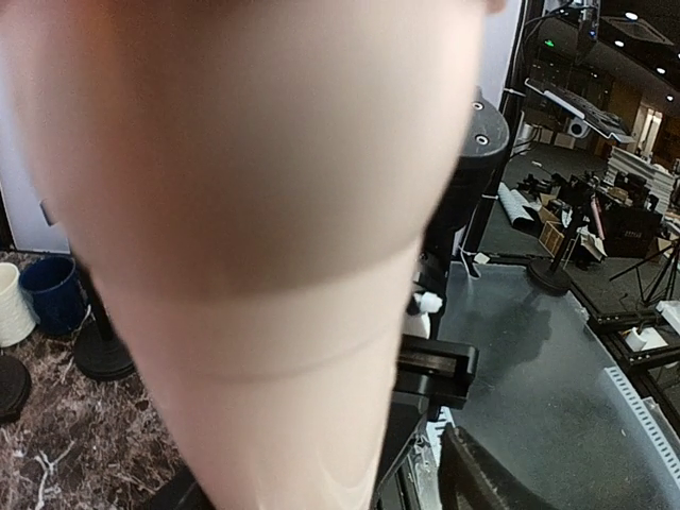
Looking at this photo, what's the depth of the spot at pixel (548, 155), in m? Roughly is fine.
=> 4.35 meters
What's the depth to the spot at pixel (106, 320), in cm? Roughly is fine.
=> 40 centimeters
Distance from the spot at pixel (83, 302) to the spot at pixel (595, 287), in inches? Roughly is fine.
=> 114 inches
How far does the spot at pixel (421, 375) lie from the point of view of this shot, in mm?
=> 154 millimeters
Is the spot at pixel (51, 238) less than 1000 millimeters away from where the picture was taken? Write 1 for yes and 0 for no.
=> 1
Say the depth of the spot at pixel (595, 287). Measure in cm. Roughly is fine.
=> 219 centimeters
